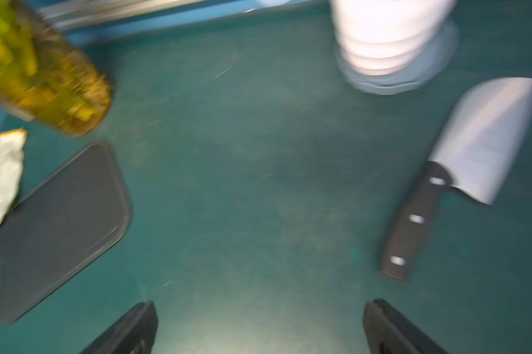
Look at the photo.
* **wrist-cam fingertip alignment to the knife at x=468, y=163 (m; count right and up as positive):** (0.239, 0.005)
* **the knife at x=468, y=163 distance along gripper axis (m):** 0.185
